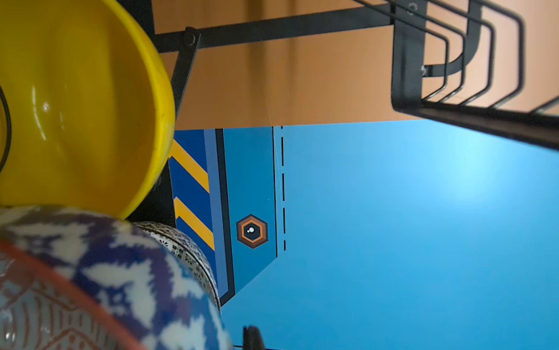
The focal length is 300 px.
The estimated depth of the yellow bowl at <60, 88> from the camera is fifteen centimetres.
Measured from the camera, the surface at <367, 195> is thirty-nine centimetres away.
The Euclidean distance from the yellow bowl at <60, 88> to the surface at <305, 338> measures forty-four centimetres.
The surface at <541, 187> appears at a camera distance of thirty-eight centimetres.
The depth of the surface at <305, 338> is forty-five centimetres.
Of the surface at <398, 199> and the surface at <360, 339>, the one farther from the camera is the surface at <360, 339>.
